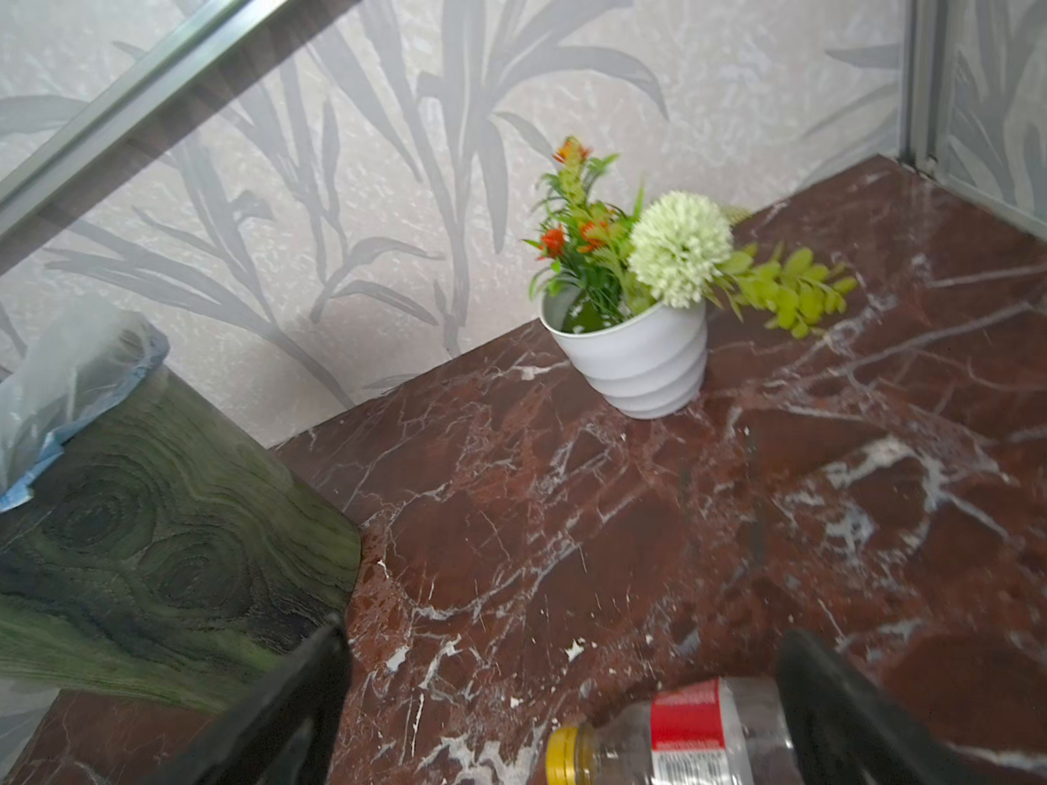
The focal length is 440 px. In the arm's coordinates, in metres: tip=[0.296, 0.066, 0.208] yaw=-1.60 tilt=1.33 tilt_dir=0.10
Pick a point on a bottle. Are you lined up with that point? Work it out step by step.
Bottle: pixel (706, 734)
Going straight down, the gripper lands at: (711, 772)
Error right in the image ≈ 0.001 m
Error up in the image ≈ 0.012 m
Image right, in the arm's axes = (cos(yaw), sin(yaw)) = (cos(-1.60), sin(-1.60)) = (-0.029, -1.000)
Image up, in the arm's axes = (-sin(yaw), cos(yaw)) = (1.000, -0.029)
Move = error right × image right + error up × image up = 0.001 × (-0.029, -1.000) + 0.012 × (1.000, -0.029) = (0.012, -0.001) m
Target = tip + move = (0.296, 0.066) + (0.012, -0.001) = (0.308, 0.065) m
Distance to move = √(0.012² + (-0.001)²) = 0.012 m
Lined up (within 0.02 m)? 0.012 < 0.02, so yes
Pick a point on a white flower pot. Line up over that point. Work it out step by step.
White flower pot: pixel (640, 361)
Going straight down, the gripper lands at: (711, 772)
Error right in the image ≈ 0.012 m (as if seen from straight overhead; perspective puts the point's pixel left of the landing spot)
Error up in the image ≈ 0.220 m
Image right, in the arm's axes = (cos(yaw), sin(yaw)) = (cos(-1.60), sin(-1.60)) = (-0.029, -1.000)
Image up, in the arm's axes = (-sin(yaw), cos(yaw)) = (1.000, -0.029)
Move = error right × image right + error up × image up = 0.012 × (-0.029, -1.000) + 0.220 × (1.000, -0.029) = (0.220, -0.018) m
Target = tip + move = (0.296, 0.066) + (0.220, -0.018) = (0.516, 0.048) m
Distance to move = √(0.220² + (-0.018)²) = 0.221 m
Lined up before the move (within 0.02 m)? 0.221 ≥ 0.02, so no
